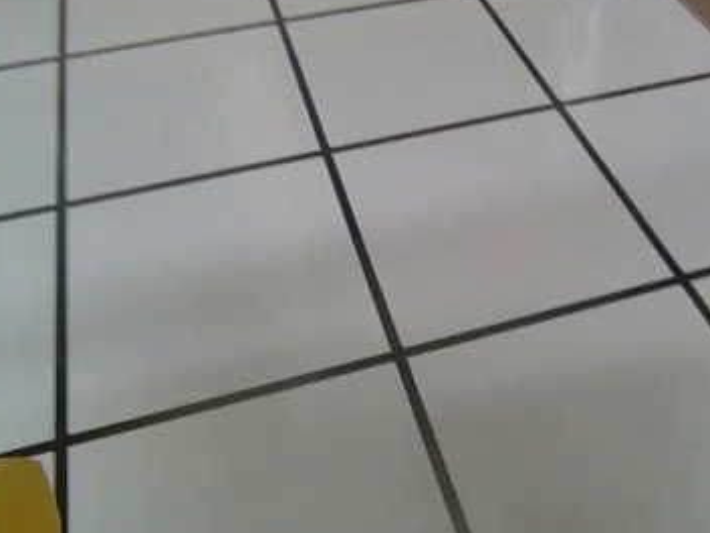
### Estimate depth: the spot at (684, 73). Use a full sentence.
As far as I can tell, the spot at (684, 73) is 13.2 in from the camera.

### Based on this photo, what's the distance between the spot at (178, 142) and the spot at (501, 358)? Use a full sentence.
The straight-line distance between the spot at (178, 142) and the spot at (501, 358) is 6.3 in.

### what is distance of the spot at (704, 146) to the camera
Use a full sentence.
In this image, the depth of the spot at (704, 146) is roughly 11.9 in.

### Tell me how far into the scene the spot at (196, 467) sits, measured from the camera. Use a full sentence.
The distance from the camera to the spot at (196, 467) is 9.0 in.

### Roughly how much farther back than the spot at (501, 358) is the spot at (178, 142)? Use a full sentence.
In this image, the spot at (178, 142) is behind the spot at (501, 358) by roughly 3.0 in.

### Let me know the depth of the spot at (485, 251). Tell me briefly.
The spot at (485, 251) is at a depth of 10.8 in.

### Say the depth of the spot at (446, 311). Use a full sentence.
The distance between the lens and the spot at (446, 311) is 10.2 in.

